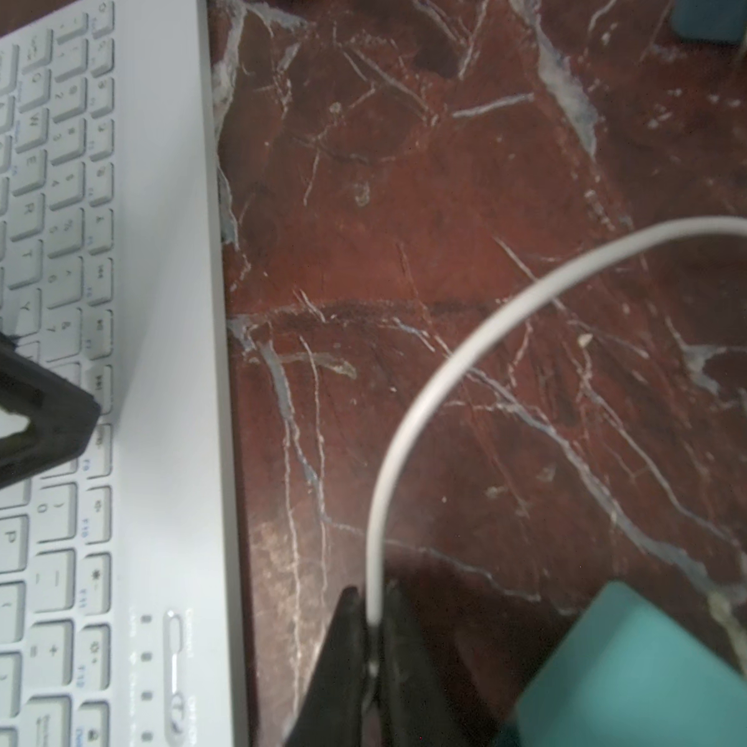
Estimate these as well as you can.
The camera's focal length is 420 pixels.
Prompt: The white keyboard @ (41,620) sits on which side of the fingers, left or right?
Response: The side of the gripper that the white keyboard is on is the left.

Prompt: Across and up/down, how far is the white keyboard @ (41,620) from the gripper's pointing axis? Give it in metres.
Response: The in-plane displacement from the gripper axis to the white keyboard @ (41,620) amounts to 0.091 m left and 0.022 m down.

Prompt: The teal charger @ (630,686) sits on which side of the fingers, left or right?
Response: The side of the gripper that the teal charger @ (630,686) is on is the right.

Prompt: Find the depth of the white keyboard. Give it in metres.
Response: The scene depth at the white keyboard is 0.116 m.

